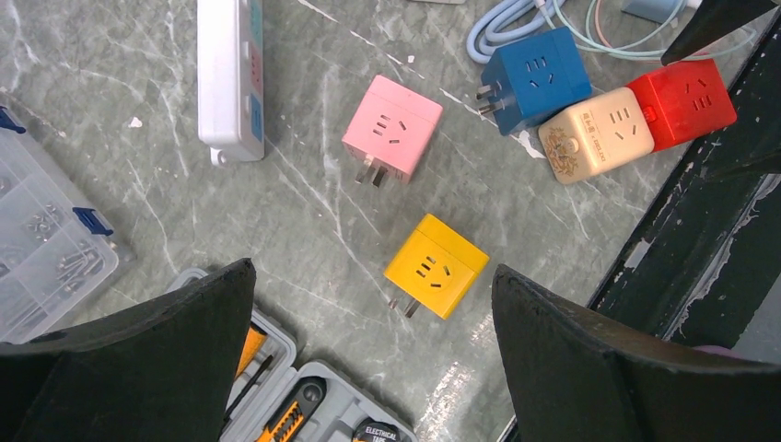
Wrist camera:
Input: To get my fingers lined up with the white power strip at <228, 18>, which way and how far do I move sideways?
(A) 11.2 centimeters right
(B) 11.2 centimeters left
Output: (B)
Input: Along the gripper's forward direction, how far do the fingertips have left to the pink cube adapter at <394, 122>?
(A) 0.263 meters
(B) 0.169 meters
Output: (B)
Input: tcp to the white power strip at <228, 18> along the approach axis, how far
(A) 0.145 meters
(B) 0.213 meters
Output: (B)
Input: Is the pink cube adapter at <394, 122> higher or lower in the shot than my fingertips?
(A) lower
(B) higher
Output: (B)
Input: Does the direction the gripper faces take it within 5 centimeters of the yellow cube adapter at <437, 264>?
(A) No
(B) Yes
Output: (A)
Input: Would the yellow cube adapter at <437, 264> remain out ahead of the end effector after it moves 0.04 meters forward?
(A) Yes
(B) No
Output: (A)
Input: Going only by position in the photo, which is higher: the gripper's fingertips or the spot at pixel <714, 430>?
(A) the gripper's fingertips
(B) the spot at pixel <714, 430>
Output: (A)
